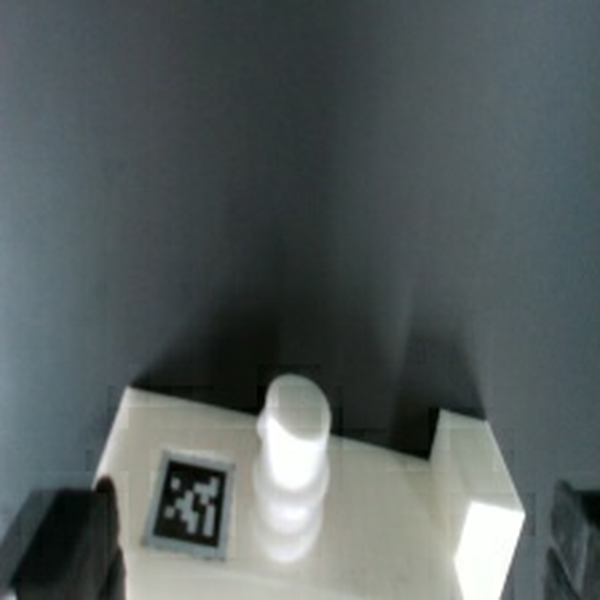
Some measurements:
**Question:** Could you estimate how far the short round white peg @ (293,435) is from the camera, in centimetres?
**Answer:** That's 12.3 cm.

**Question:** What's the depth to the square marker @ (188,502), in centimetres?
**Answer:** Estimated at 13.6 cm.

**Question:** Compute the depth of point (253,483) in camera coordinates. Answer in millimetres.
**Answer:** 145 mm from the camera.

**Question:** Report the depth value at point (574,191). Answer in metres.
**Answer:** Maybe 0.148 m.

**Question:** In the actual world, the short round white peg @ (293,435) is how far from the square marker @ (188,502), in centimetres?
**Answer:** That's roughly 3.9 cm.

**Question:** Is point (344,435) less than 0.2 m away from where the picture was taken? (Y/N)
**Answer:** Y

